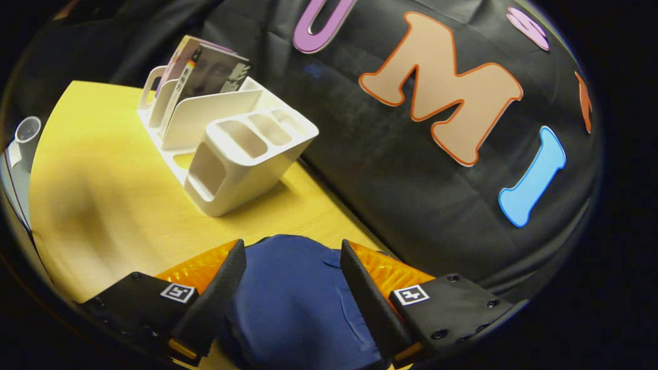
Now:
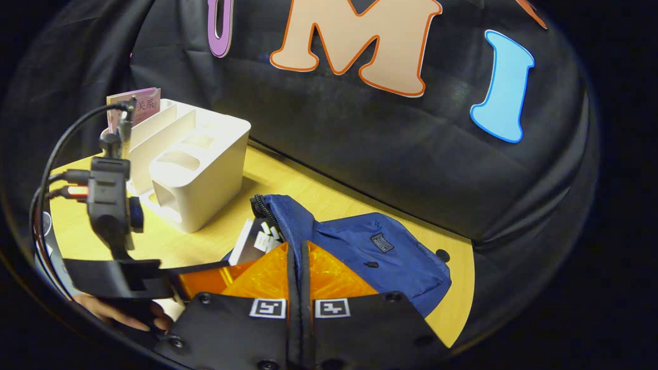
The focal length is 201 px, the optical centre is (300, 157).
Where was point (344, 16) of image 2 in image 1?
[444, 70]
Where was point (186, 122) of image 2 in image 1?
[248, 98]
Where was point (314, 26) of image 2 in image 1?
[415, 67]
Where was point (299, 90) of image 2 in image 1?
[370, 118]
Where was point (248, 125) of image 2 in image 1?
[316, 131]
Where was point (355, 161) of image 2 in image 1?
[385, 201]
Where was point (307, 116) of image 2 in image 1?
[363, 145]
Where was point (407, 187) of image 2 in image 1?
[416, 239]
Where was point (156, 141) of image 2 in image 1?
[208, 105]
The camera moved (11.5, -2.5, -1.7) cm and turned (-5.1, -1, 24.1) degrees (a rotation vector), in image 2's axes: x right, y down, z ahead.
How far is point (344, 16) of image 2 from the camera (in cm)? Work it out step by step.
Same point in image 1: (444, 70)
Lens distortion: too large to triangulate
Depth by eye ~ 31.9 cm
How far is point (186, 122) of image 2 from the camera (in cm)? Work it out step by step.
Same point in image 1: (248, 98)
Lens distortion: too large to triangulate
Depth by eye ~ 46.4 cm
